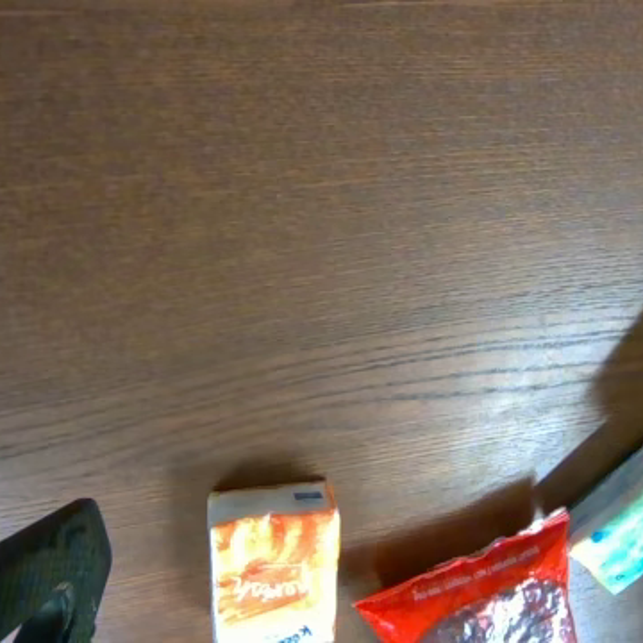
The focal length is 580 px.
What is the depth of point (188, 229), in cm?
21.5
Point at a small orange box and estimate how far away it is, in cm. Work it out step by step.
Pixel: (275, 558)
Edges: (209, 559), (338, 559)
Size in pixels = 338 - 209 = 129 px
Real size ≈ 5.4 cm
Depth = focal length * real size / size in pixels = 580 * 5.4 / 129 = 24.3 cm
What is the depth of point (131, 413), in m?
0.23
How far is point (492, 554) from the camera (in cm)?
28.1
